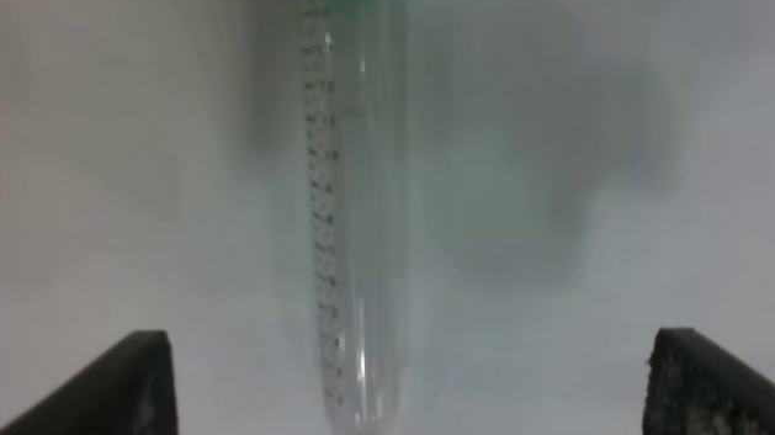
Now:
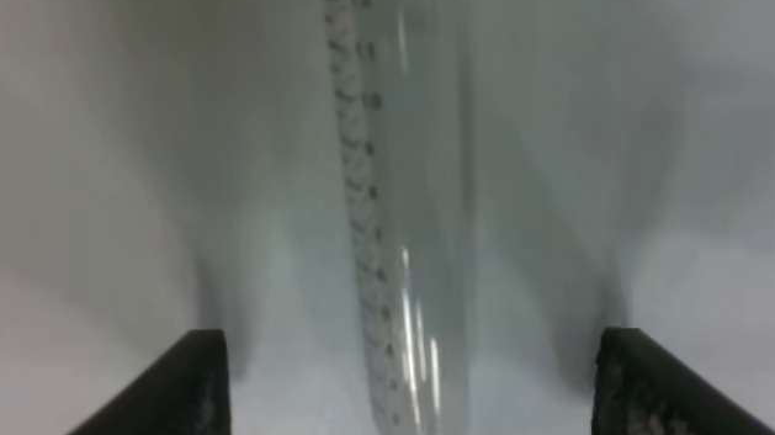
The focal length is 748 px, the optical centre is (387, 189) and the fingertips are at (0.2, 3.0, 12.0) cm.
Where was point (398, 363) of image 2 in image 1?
[343, 353]
